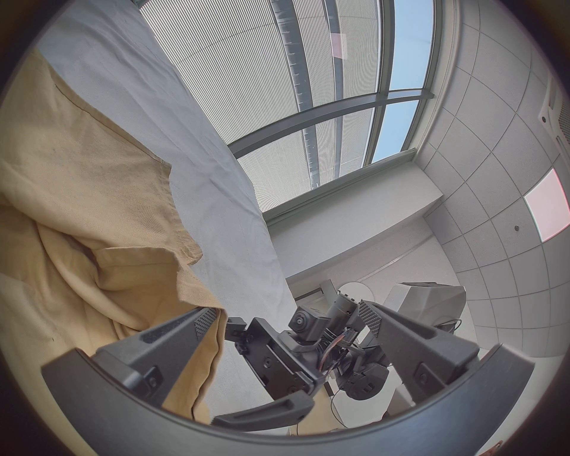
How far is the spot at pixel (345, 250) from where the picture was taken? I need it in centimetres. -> Roughly 182.2 cm from the viewpoint.
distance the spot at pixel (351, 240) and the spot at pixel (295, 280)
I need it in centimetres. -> Somewhere around 98.5 cm.
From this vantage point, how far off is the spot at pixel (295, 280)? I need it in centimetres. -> I'd estimate 219.7 cm.
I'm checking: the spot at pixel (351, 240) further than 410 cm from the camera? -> nope
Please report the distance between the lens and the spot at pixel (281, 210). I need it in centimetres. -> It's about 195.8 cm away.
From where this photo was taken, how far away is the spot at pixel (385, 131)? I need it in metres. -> Maybe 1.561 m.
